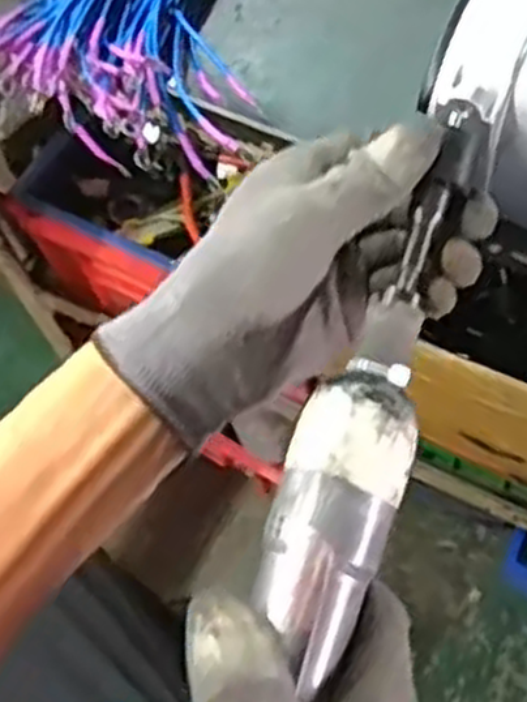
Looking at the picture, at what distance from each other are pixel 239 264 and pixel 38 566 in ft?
0.432

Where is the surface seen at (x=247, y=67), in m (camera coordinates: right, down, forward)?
(-0.011, -0.170, 0.565)

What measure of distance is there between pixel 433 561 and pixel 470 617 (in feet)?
0.246

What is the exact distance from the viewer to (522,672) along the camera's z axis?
1.107 meters

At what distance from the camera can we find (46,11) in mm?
551

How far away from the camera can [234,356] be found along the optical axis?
36.0 centimetres

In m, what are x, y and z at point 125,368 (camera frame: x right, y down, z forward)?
(-0.049, 0.005, 0.357)

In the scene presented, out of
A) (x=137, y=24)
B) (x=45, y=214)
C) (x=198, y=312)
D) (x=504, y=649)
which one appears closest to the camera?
(x=198, y=312)

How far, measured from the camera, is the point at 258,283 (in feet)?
1.157

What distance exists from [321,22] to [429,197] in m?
0.263

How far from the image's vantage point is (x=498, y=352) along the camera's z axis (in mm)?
674

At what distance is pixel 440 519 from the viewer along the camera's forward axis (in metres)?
1.182

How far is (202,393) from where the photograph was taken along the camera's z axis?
36.3cm

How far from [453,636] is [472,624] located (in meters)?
0.026

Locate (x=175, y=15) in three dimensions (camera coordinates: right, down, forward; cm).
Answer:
(-5.3, -20.0, 56.2)

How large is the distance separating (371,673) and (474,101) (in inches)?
8.53

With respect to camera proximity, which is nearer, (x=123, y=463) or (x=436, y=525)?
(x=123, y=463)

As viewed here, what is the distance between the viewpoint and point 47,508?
1.198 ft

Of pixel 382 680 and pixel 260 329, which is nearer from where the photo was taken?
pixel 382 680

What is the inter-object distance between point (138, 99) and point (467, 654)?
0.803 m

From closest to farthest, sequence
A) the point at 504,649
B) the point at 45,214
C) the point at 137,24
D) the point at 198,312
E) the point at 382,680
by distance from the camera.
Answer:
1. the point at 382,680
2. the point at 198,312
3. the point at 137,24
4. the point at 45,214
5. the point at 504,649

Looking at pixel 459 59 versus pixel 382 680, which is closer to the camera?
pixel 382 680

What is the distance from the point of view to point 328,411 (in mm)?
335
